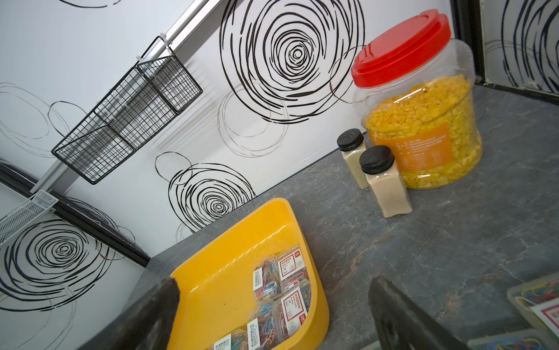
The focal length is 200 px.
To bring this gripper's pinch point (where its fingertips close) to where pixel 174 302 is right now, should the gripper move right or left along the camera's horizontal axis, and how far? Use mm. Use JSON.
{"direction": "left", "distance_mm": 48}

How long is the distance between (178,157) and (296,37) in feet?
1.489

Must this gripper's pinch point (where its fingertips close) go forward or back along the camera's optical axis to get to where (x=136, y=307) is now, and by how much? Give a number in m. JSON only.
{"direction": "back", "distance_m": 0.023}

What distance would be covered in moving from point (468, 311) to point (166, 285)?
0.927 feet

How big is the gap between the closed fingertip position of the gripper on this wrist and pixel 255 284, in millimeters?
285

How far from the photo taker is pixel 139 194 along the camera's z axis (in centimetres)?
69.2

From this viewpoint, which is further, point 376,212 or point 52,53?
point 52,53

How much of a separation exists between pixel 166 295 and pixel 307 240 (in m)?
0.323

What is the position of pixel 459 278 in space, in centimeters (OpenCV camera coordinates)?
(20.8, 10.8, 21.8)

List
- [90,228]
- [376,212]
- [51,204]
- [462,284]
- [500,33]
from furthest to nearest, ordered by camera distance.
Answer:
[90,228], [51,204], [500,33], [376,212], [462,284]

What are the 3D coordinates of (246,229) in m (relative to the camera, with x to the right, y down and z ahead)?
(-0.060, 0.114, 0.434)

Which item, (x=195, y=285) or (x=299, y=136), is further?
(x=299, y=136)

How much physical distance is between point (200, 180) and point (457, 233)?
626mm

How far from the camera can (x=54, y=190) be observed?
682 mm

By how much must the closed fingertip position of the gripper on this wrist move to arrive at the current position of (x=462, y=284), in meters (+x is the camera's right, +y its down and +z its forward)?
(0.206, 0.061, 0.119)

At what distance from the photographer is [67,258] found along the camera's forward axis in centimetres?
64.9

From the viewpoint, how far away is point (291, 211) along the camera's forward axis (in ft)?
1.157

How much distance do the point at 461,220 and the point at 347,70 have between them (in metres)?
0.362

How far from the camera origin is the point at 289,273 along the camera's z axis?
322 mm

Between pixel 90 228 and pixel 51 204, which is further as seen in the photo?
pixel 90 228

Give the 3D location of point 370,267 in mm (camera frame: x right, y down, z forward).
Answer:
(139, 125, 280)

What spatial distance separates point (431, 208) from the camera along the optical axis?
284 mm

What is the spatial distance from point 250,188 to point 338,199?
0.328 meters

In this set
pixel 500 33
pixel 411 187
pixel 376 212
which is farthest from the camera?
pixel 500 33

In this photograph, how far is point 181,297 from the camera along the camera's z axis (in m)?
0.455

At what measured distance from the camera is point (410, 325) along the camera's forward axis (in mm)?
67

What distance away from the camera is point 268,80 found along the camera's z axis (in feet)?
1.589
